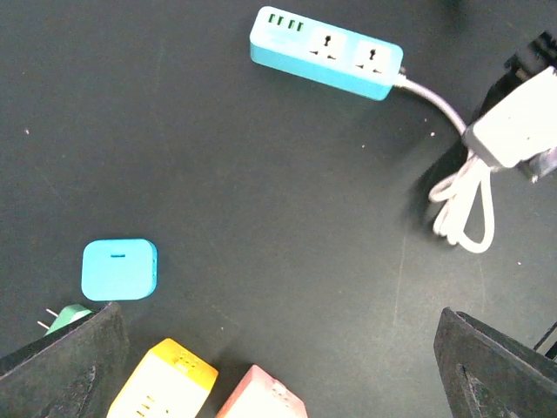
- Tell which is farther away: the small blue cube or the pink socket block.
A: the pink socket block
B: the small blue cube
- B
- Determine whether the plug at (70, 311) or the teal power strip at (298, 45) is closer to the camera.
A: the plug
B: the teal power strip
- A
